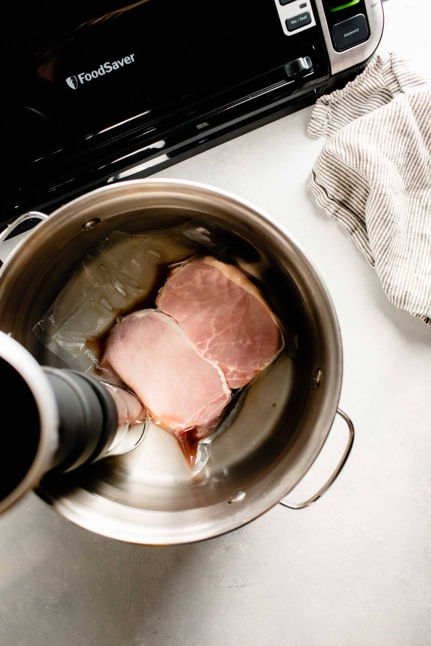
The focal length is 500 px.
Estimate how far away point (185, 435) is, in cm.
47.6
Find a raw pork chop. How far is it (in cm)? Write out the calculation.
Position in the image: (167, 372)
Opposite edges: (120, 322), (214, 427)
Size in the image = sqrt((214 - 120)^2 + (427 - 322)^2) = 141 px
Actual size ≈ 13.7 cm
Depth = focal length * actual size / size in the image = 500 * 13.7 / 141 = 48.6 cm
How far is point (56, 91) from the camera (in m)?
0.438
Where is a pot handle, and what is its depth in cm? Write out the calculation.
Position in the image: (335, 472)
Opposite edges: (303, 507), (352, 424)
Size in the image = sqrt((352 - 303)^2 + (507 - 424)^2) = 96 px
Actual size ≈ 8.5 cm
Depth = focal length * actual size / size in the image = 500 * 8.5 / 96 = 44.3 cm
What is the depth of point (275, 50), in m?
0.468
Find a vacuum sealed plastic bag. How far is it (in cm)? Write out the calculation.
Position in the image: (170, 336)
Opposite edges: (79, 268), (245, 386)
Size in the image = sqrt((245 - 79)^2 + (386 - 268)^2) = 204 px
Actual size ≈ 19.9 cm
Depth = focal length * actual size / size in the image = 500 * 19.9 / 204 = 48.8 cm
